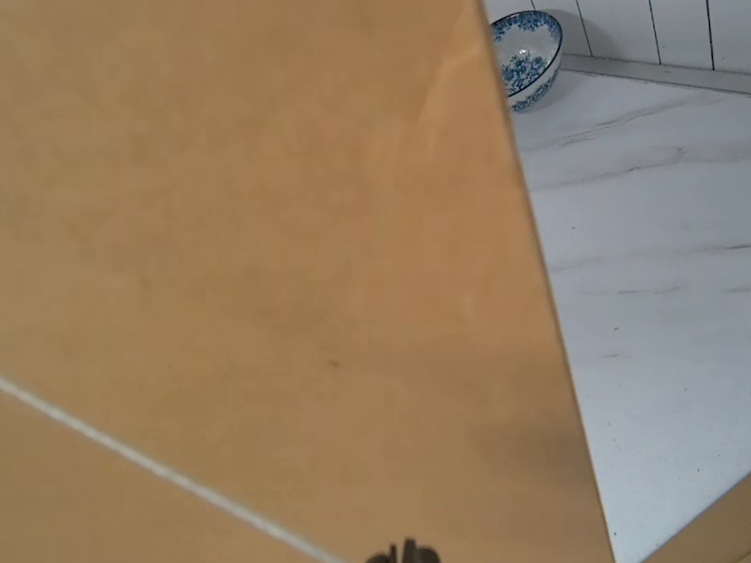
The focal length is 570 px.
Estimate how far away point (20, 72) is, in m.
0.064
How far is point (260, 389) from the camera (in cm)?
11.4
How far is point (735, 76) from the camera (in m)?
0.514
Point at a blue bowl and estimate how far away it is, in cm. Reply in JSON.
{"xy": [525, 33], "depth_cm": 62.3}
